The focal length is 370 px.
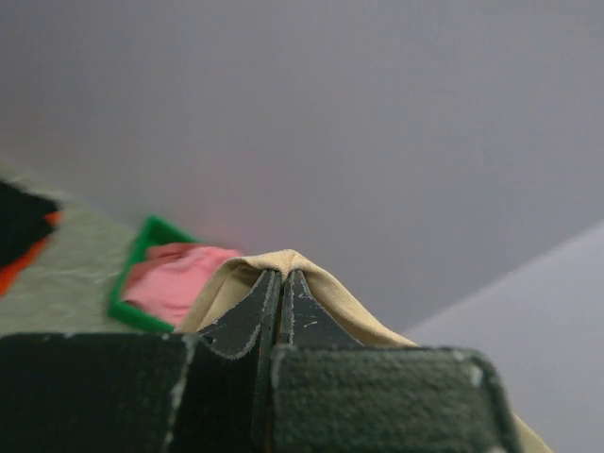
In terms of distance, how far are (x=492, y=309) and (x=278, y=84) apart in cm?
77.5

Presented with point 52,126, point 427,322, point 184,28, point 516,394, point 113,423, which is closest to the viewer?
point 113,423

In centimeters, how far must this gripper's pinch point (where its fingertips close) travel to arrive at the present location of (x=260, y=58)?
55.4

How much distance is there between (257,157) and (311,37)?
23.8 centimetres

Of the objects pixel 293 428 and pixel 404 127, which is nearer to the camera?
pixel 293 428

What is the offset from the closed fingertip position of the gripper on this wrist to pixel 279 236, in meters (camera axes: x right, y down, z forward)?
(-0.042, 0.000, 0.708)

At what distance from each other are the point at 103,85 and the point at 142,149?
0.13 m

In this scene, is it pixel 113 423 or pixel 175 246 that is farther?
pixel 175 246

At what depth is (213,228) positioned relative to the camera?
2.731 ft

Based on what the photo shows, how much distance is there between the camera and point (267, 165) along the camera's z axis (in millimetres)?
739

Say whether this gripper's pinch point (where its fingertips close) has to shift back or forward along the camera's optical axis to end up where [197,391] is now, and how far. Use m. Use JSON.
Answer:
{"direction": "back", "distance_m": 0.110}

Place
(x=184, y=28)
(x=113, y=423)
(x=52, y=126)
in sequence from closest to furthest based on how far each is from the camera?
1. (x=113, y=423)
2. (x=184, y=28)
3. (x=52, y=126)

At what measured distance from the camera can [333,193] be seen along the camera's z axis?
79.1 cm

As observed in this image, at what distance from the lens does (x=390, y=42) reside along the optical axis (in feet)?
1.98

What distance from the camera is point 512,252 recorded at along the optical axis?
92.8 centimetres

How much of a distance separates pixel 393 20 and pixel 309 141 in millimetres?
245

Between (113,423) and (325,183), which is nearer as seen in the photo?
(113,423)

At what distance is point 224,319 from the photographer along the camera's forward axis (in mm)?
90

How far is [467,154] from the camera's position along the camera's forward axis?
74.5cm

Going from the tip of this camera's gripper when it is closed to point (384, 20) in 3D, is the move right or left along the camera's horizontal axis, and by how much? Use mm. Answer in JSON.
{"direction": "right", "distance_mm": 139}

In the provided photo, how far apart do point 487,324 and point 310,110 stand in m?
0.71

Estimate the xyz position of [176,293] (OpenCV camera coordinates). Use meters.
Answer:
(-0.243, 0.125, 0.718)

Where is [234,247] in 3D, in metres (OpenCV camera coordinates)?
(-0.156, 0.044, 0.873)

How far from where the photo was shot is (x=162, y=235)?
81.1 centimetres

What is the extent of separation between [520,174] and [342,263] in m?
0.44

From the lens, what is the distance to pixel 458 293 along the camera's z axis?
1018mm

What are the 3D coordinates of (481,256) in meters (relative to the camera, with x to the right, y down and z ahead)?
(0.460, 0.069, 0.933)
